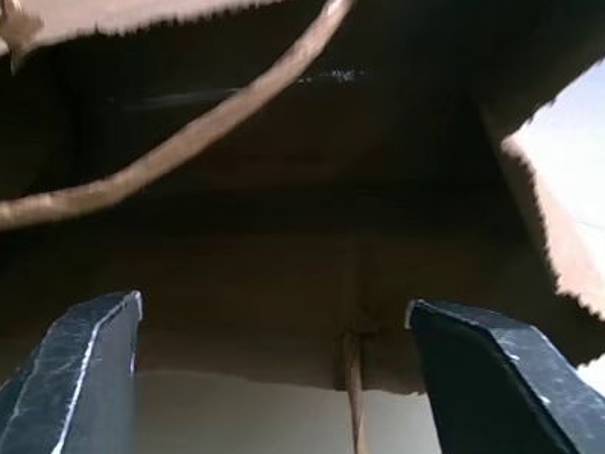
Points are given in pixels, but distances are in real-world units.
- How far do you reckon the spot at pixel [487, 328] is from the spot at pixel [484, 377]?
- The Euclidean distance from the spot at pixel [487, 328] to the spot at pixel [484, 377] measures 0.7 cm.
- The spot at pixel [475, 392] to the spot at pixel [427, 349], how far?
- A string stretched from the spot at pixel [475, 392] to the spot at pixel [427, 349] would measure 1.7 cm.
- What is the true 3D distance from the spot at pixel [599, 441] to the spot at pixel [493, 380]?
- The vector from the spot at pixel [599, 441] to the spot at pixel [493, 380] has a length of 1.4 cm.
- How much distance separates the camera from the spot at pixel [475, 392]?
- Seen from the camera, the spot at pixel [475, 392] lies at a depth of 8.1 cm.
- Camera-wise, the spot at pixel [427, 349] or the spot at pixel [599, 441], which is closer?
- Of the two, the spot at pixel [427, 349] and the spot at pixel [599, 441], the one nearest the camera is the spot at pixel [599, 441].
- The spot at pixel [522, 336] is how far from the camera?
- Relative to the camera, the spot at pixel [522, 336] sits at a depth of 8.0 cm.
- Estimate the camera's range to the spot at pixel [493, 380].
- The spot at pixel [493, 380] appears at a camera distance of 7.6 cm.
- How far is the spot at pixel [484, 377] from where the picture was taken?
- The camera sees the spot at pixel [484, 377] at a depth of 7.9 cm.
